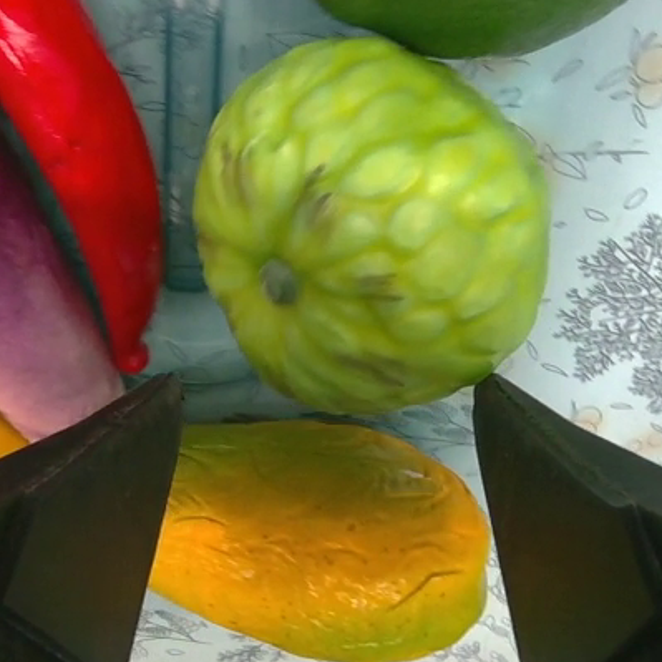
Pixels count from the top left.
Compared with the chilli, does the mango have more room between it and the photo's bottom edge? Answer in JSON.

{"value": "no"}

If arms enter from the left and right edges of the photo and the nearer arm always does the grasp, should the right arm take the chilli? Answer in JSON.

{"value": "no"}

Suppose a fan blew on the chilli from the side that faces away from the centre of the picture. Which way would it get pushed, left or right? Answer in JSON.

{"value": "right"}

